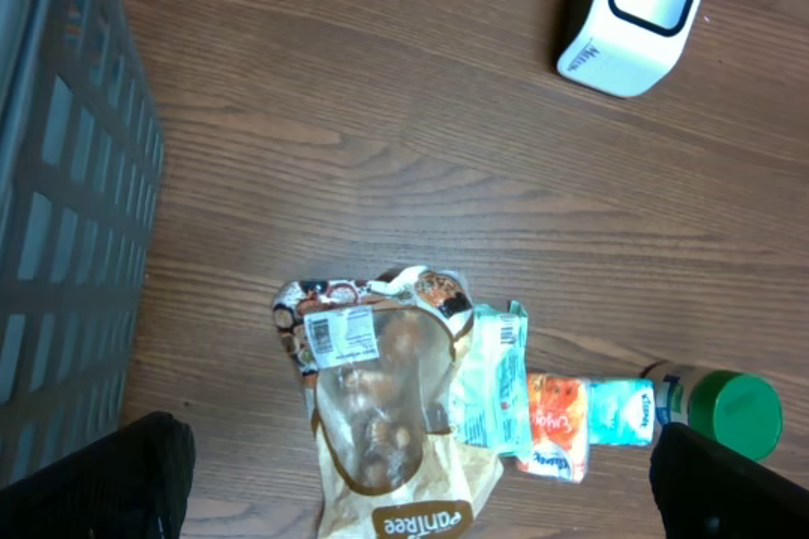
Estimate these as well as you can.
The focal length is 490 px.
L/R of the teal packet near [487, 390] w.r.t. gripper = Right.
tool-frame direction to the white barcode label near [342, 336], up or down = Down.
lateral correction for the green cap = 235 millimeters to the right.
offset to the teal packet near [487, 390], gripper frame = 54 millimeters to the right, 177 millimeters down and 227 millimeters forward.
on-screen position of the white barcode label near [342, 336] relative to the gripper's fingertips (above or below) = Above.
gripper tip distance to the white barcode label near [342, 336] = 247 millimeters.
